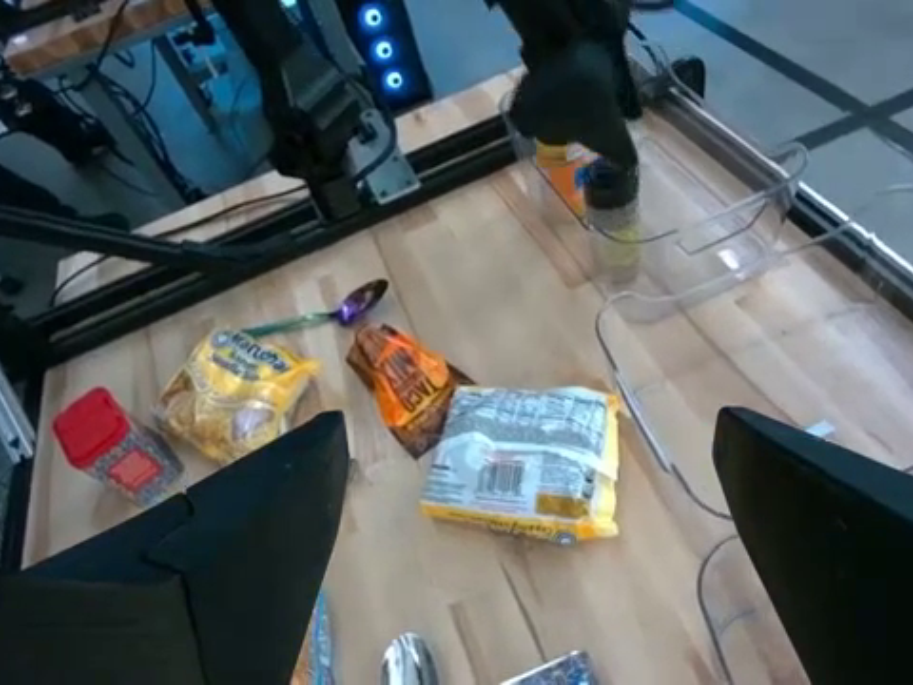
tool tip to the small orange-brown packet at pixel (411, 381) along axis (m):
0.377
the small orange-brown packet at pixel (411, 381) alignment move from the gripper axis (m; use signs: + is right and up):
[-0.075, -0.160]
